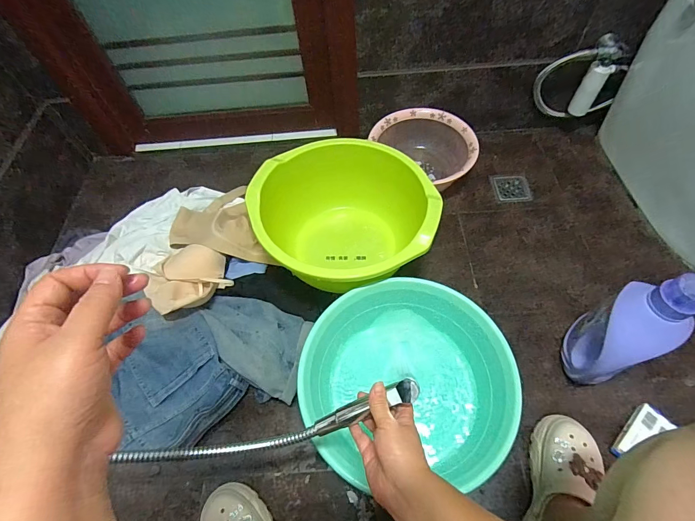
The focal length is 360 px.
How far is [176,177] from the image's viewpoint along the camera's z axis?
3.650 ft

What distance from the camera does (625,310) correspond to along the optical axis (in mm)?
603

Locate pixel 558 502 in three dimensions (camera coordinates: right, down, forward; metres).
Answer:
(0.337, 0.386, 0.568)

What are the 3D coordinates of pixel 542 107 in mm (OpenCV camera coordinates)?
(564, -443, 1032)

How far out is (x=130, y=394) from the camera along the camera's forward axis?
71.1 centimetres

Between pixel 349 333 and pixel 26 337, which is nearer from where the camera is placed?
pixel 26 337

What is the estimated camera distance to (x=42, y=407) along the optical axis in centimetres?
18.3

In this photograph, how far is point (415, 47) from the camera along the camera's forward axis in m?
0.897

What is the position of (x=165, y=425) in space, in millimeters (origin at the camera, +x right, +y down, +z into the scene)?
(-355, 322, 695)

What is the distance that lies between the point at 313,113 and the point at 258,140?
21.9cm

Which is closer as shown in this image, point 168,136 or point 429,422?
point 429,422

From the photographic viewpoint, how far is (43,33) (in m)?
0.930

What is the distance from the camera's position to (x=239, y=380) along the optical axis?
72.7 cm

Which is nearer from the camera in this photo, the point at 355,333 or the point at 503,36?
the point at 355,333

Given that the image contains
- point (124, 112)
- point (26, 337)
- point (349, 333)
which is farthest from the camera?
point (124, 112)

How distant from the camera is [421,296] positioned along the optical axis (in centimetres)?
75.6

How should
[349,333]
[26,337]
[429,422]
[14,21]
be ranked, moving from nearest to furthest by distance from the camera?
[26,337] → [429,422] → [349,333] → [14,21]

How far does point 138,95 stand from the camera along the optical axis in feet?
3.484

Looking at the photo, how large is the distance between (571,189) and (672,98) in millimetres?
289

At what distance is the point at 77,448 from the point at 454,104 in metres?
1.096

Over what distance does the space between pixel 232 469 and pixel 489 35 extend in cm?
114.3

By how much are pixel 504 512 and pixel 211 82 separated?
136.1 cm

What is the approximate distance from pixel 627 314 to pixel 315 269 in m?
0.553
